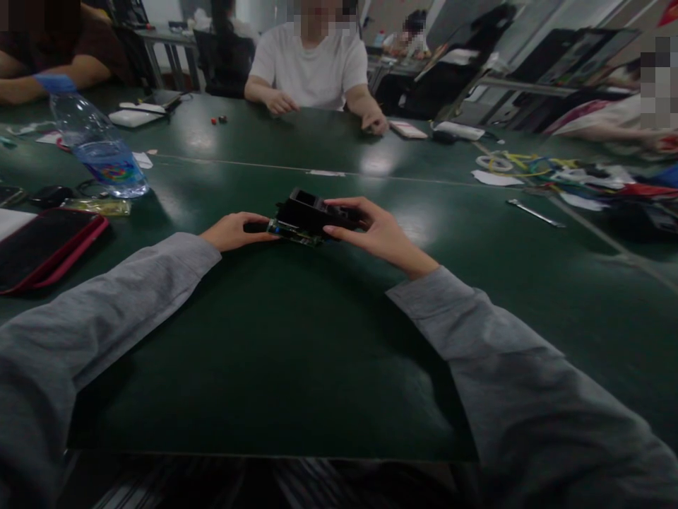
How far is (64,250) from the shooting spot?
0.675ft

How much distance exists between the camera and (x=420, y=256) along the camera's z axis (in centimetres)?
27.8

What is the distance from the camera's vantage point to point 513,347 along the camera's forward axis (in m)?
0.239

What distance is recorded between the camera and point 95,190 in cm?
32.3

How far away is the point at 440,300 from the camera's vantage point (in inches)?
10.63

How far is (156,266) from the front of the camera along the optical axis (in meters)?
0.203

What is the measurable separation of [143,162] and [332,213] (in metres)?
0.486

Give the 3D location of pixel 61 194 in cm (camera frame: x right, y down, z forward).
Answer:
(-47.1, -13.8, 26.7)

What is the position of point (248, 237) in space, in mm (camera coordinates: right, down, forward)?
(-129, -33, 292)

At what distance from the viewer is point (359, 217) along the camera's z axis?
12.28 inches

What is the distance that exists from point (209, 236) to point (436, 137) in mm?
939

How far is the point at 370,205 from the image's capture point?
288mm

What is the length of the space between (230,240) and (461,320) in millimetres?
286

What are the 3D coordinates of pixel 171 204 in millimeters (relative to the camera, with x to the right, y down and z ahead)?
(-3044, -1232, 3390)

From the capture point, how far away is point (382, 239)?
10.93 inches
